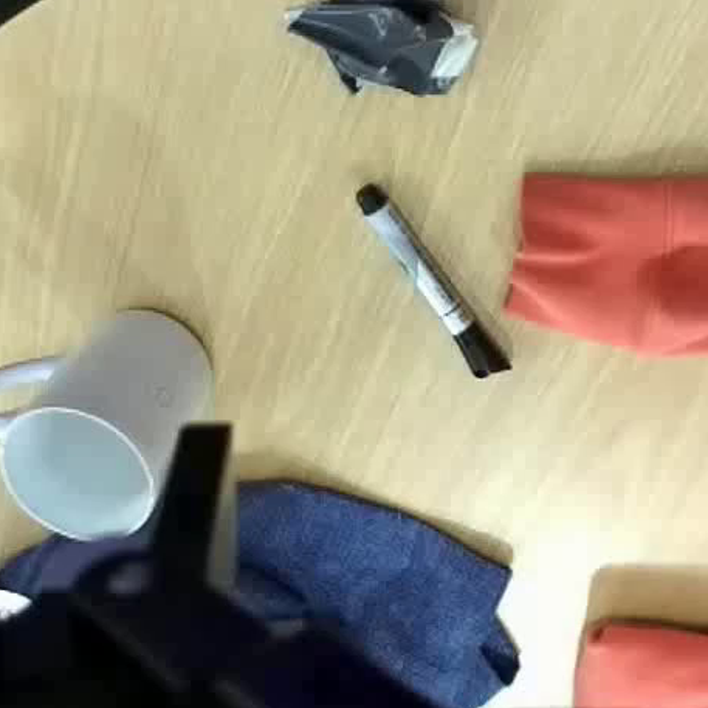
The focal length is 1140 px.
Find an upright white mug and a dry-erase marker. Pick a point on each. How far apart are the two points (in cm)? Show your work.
Upright white mug: at (143, 378), depth ~ 64.6 cm
Dry-erase marker: at (426, 274), depth ~ 63.7 cm
Gap across the image ~ 17.0 cm
Depth gap = 64.6 - 63.7 = 0.9 cm
Distance = sqrt(gap across the image**2 + depth gap**2) = sqrt(17.0**2 + 0.9**2) = 17.0 cm
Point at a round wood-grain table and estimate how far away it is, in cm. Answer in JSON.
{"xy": [160, 147], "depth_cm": 64.2}
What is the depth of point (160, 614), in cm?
11.0
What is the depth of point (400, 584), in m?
0.762
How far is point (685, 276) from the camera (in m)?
0.589
